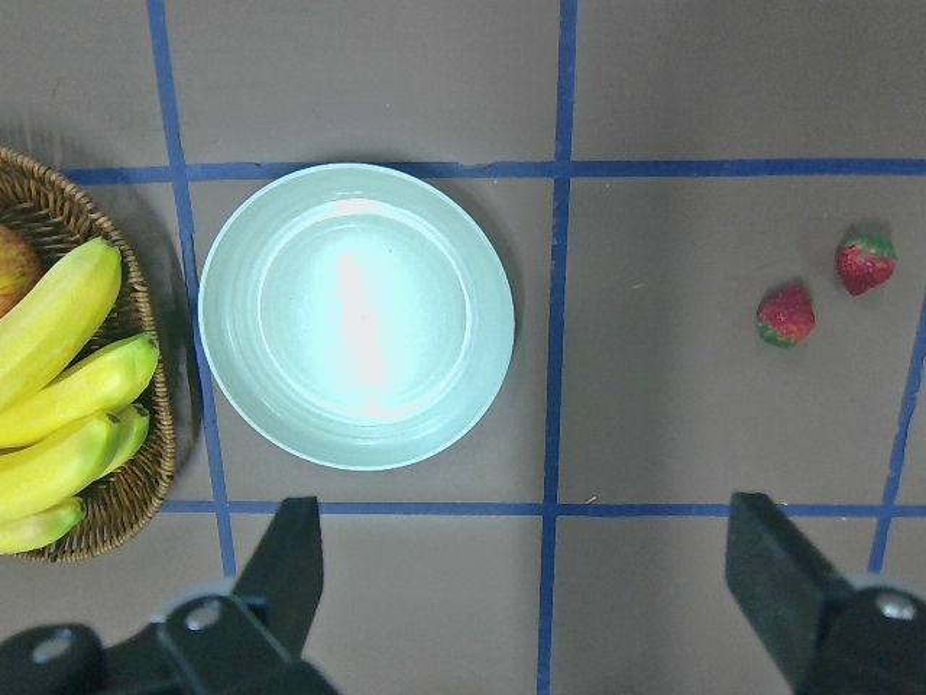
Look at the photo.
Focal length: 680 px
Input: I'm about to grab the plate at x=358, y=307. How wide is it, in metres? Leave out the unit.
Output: 0.195
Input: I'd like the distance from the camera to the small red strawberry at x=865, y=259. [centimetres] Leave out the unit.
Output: 40.3
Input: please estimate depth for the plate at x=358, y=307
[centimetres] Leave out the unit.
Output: 43.5
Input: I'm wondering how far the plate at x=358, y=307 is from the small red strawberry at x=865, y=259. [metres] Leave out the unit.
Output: 0.311
